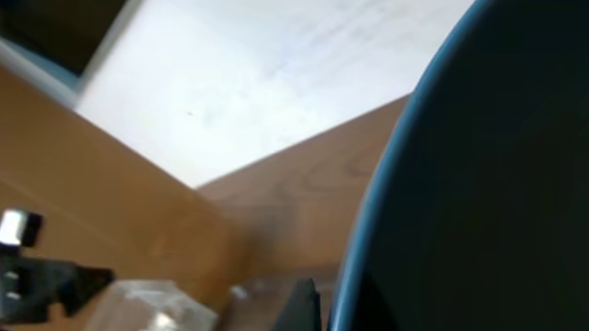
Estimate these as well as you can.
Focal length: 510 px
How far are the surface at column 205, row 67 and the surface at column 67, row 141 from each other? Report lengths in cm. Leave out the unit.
54.4
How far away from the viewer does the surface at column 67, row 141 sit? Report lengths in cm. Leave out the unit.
122.7
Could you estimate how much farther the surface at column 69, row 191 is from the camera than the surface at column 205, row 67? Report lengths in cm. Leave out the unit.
34.4
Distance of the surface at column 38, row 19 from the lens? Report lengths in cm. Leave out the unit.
109.0
